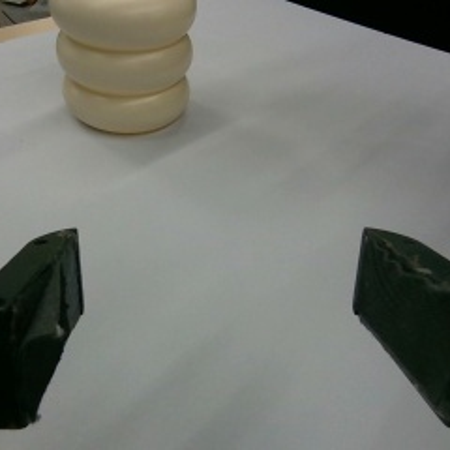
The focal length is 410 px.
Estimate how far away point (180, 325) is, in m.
0.203
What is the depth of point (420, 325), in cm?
7.7
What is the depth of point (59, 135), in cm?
31.4
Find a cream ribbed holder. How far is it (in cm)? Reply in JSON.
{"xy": [124, 47], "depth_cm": 26.7}
